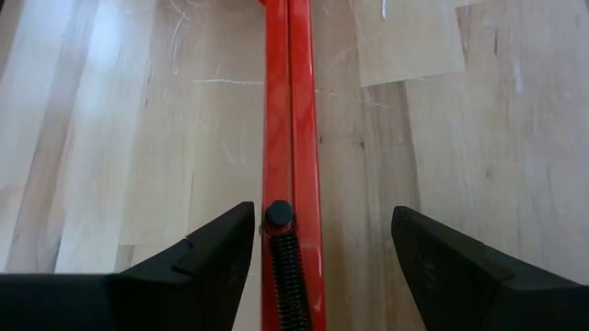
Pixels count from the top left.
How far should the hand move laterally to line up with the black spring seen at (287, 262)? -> 13 millimetres to the left
